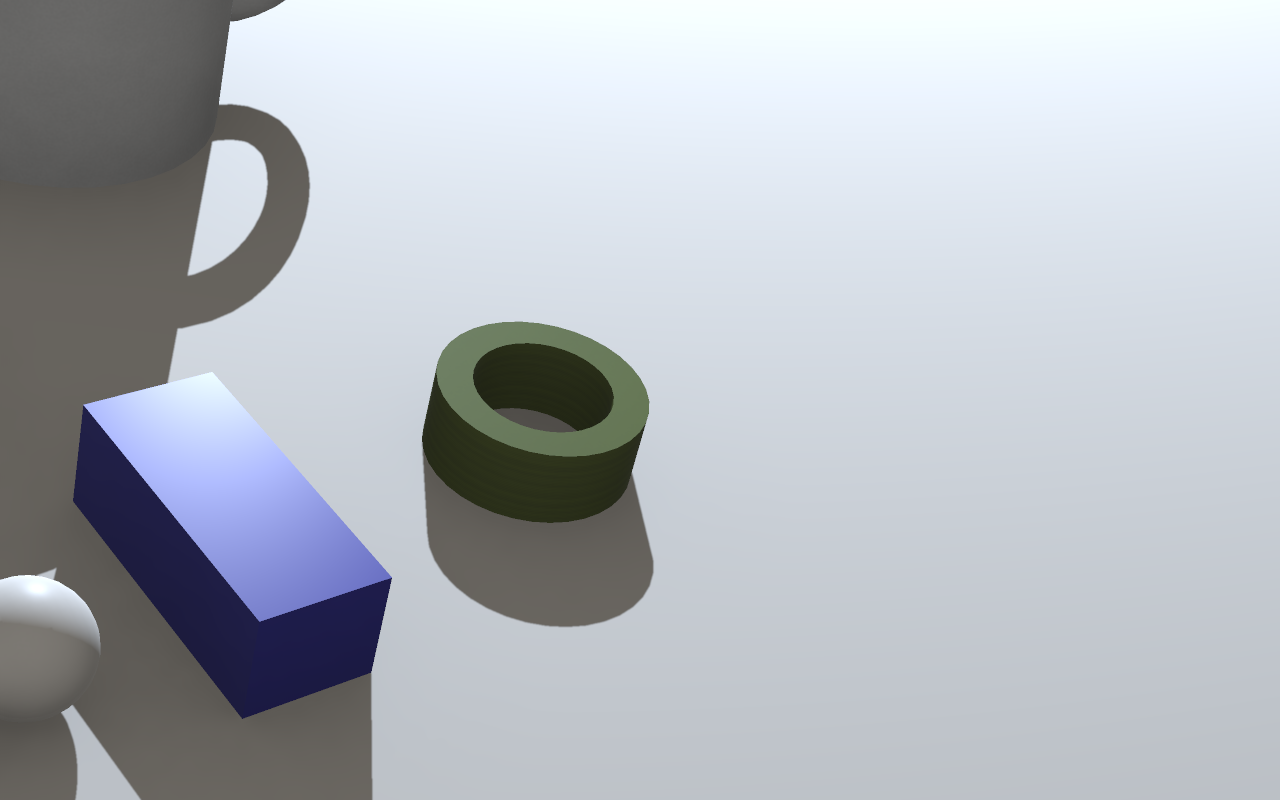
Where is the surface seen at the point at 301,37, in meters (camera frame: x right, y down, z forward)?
(-0.095, -0.102, 0.659)

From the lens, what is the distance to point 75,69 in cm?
55.5

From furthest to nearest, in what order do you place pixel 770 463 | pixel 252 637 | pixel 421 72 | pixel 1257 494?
pixel 421 72 > pixel 1257 494 > pixel 770 463 > pixel 252 637

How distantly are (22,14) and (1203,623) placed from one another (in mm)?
307

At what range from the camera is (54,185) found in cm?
57.4

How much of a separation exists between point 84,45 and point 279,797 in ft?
0.675

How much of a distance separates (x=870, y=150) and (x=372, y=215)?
16.2 cm

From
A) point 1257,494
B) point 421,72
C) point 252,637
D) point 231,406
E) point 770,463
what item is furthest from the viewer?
point 421,72

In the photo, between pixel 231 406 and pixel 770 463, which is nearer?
pixel 231 406

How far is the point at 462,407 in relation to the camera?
1.672 ft

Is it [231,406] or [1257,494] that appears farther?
[1257,494]

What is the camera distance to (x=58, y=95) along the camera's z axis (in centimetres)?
55.8

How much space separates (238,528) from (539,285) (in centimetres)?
15.5

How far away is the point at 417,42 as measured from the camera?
2.203ft

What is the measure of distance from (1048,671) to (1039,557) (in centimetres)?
3.9

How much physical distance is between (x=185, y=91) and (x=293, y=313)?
0.068 metres

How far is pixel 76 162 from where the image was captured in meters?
0.571

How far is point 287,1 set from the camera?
0.673 meters

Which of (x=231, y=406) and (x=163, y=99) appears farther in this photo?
(x=163, y=99)

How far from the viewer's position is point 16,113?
1.838ft

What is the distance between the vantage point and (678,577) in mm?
511

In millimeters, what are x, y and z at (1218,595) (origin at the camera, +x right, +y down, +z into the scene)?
(135, 46, 550)

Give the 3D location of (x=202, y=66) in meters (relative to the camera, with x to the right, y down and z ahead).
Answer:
(-0.108, -0.083, 0.581)
